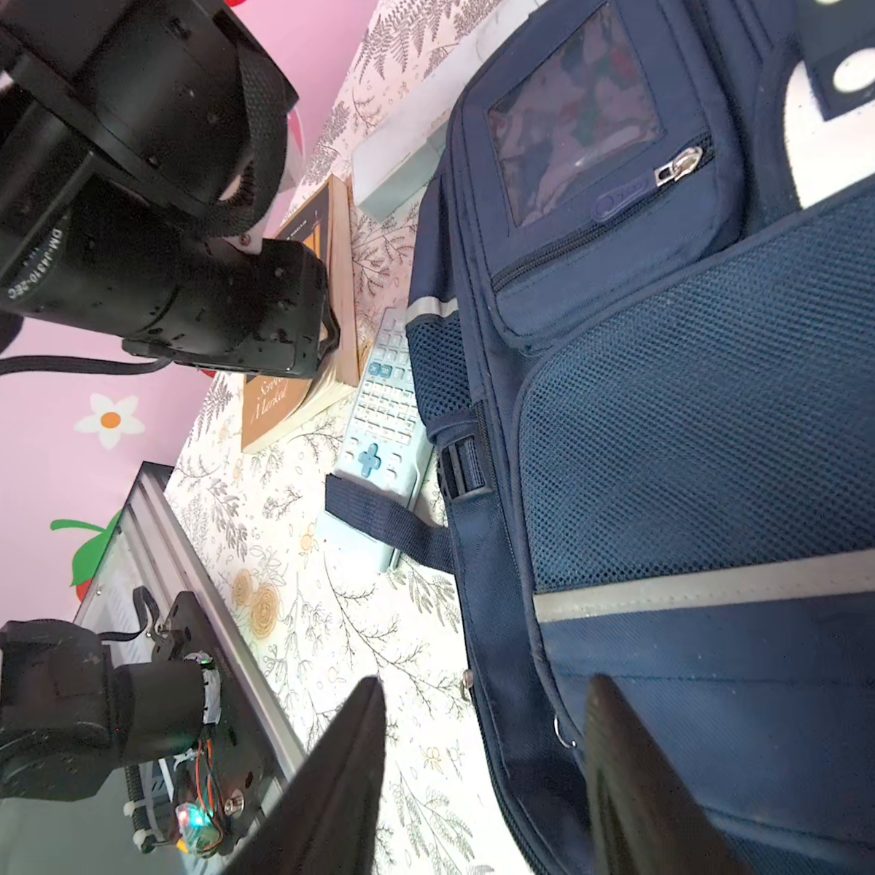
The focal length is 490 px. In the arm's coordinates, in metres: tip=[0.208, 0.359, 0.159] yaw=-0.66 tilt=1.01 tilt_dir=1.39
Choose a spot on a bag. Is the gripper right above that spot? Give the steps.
Bag: pixel (815, 463)
Where the gripper would land: (631, 677)
Offset right in the image ≈ 0.062 m
Offset up in the image ≈ 0.053 m
Image right, in the arm's axes = (cos(yaw), sin(yaw)) = (cos(-0.66), sin(-0.66)) = (0.790, -0.613)
Image up, in the arm's axes = (-sin(yaw), cos(yaw)) = (0.613, 0.790)
Move = offset right * image right + offset up * image up = 0.062 * (0.790, -0.613) + 0.053 * (0.613, 0.790) = (0.081, 0.004) m
Target = tip + move = (0.208, 0.359) + (0.081, 0.004) = (0.289, 0.363) m
Distance to move = sqrt(0.081^2 + 0.004^2) = 0.081 m
Lined up (within 0.02 m)? 0.081 >= 0.02, so no
